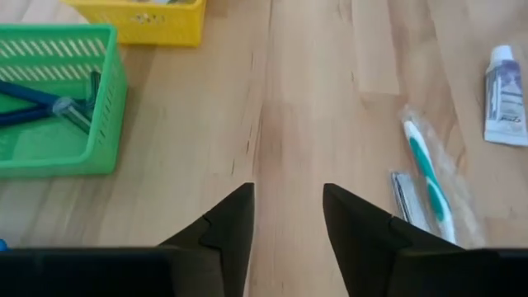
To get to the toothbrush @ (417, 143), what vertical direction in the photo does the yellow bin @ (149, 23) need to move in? down
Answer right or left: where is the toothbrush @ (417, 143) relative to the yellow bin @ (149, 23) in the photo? right
